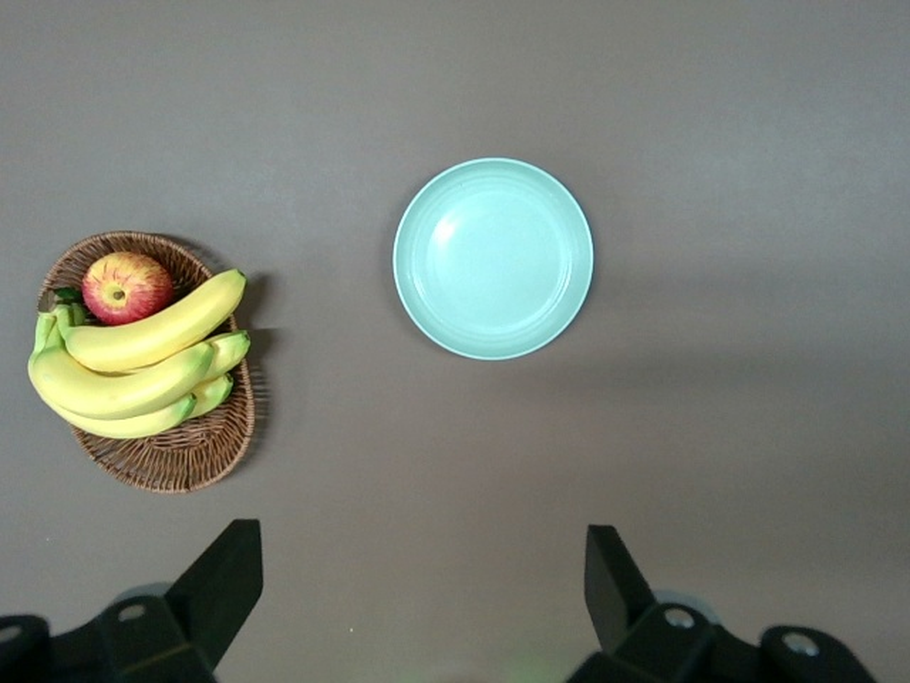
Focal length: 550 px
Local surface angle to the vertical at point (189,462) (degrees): 61°
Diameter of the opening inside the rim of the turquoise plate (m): 0.186m
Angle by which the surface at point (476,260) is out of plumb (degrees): 89°
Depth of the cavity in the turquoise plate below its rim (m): 0.017m
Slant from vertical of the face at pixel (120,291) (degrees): 82°
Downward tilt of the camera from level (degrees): 79°
